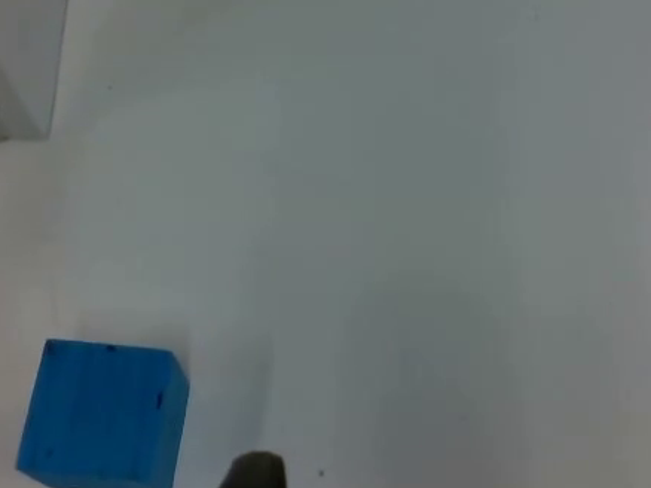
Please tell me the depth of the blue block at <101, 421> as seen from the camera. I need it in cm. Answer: Roughly 33.6 cm.
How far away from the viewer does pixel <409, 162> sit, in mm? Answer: Roughly 440 mm.
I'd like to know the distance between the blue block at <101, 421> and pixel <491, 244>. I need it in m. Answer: Roughly 0.192 m.
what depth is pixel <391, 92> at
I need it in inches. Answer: Roughly 18.1 in.
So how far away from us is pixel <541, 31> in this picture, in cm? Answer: Roughly 47.2 cm.
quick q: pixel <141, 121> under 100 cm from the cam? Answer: Yes.
